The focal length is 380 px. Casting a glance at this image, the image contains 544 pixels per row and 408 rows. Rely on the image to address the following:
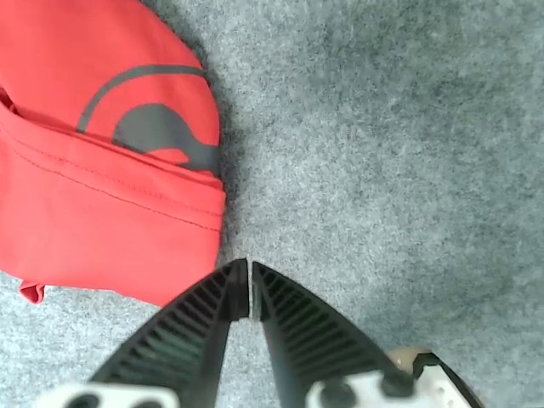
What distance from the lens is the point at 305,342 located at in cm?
8.8

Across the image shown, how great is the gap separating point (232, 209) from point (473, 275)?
149 mm

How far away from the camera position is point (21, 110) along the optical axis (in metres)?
0.164

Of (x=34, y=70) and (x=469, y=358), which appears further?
(x=469, y=358)

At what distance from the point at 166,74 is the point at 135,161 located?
4.4 centimetres

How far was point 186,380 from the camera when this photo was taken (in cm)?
7.7

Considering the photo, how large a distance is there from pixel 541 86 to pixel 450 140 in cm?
5.2

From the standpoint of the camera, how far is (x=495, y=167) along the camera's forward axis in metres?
0.213

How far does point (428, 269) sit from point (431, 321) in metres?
0.035

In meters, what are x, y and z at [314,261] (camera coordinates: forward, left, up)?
(0.233, -0.027, -0.034)

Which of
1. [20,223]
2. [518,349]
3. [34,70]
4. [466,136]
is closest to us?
[34,70]

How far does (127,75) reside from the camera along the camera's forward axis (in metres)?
0.172

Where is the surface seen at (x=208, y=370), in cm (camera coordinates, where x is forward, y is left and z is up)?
(8.9, 1.4, -3.8)

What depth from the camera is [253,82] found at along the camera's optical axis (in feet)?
0.683

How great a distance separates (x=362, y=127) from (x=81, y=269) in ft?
0.542

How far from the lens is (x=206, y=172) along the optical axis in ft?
0.598

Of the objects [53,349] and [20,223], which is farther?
[53,349]

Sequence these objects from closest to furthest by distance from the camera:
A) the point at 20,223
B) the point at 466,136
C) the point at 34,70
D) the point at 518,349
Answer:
1. the point at 34,70
2. the point at 20,223
3. the point at 466,136
4. the point at 518,349

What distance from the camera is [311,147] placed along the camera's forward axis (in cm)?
21.5

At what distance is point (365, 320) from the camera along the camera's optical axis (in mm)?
240

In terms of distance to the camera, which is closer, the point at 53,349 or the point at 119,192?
the point at 119,192

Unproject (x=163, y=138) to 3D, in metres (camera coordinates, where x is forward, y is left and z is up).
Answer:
(0.177, 0.049, 0.030)

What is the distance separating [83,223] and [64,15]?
3.58 inches
